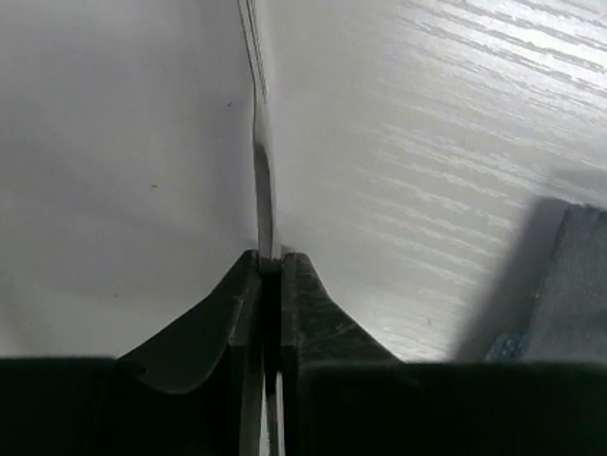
Give me the range from the camera to the spot at <563, 295>. I need it in centimeters. No need to be exact. Digits only. -> 14
Give me the range from the camera to the spot at <470, 169>. I need it in centimeters. No need to be exact. Digits only. -> 15
Give me the range from the camera to the spot at <228, 207>. I need it in centimeters. No need to be exact. Digits only. -> 15
Give me the range from the camera to the spot at <202, 260>. I need it in centimeters. No need to be exact. Digits only. -> 15
Give me the range from the camera to the spot at <368, 82>. I need it in centimeters. No need to be exact. Digits only. -> 14
Give me the range from the camera to the spot at <590, 100>. I need it in centimeters. No need to be exact. Digits only. -> 14
What depth does the camera see the spot at <574, 244> at? I need it in centimeters. No need to be exact. Digits only. -> 14
I need the actual distance from the spot at <470, 169> to the spot at <563, 295>, not the on-screen one. I need it in centimeters. No need to be exact. Digits only. -> 4
